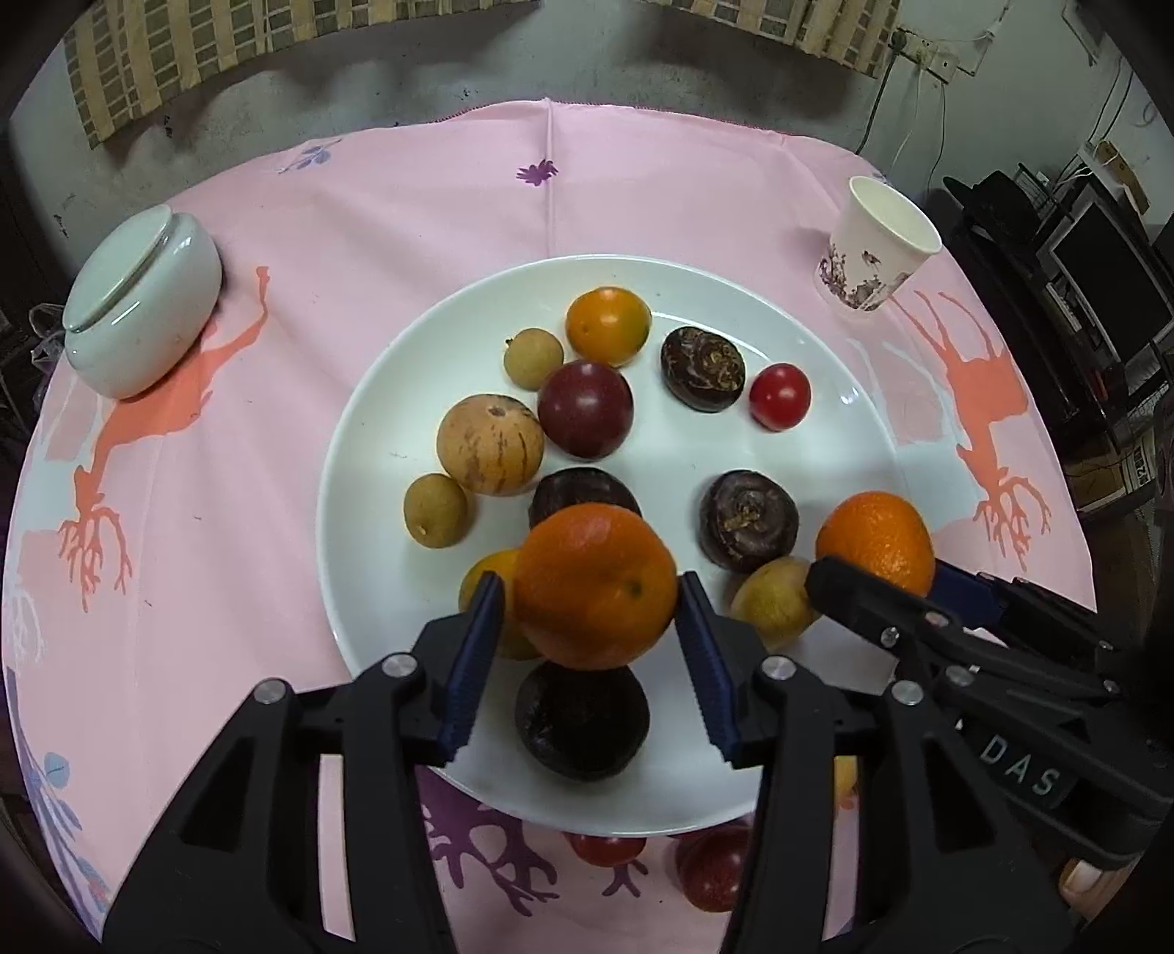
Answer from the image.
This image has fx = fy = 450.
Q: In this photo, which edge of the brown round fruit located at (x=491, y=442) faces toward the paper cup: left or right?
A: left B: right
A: B: right
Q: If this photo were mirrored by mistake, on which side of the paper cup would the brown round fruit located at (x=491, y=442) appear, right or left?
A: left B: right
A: B: right
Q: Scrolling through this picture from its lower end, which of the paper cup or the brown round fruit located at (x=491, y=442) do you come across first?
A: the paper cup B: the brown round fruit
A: B: the brown round fruit
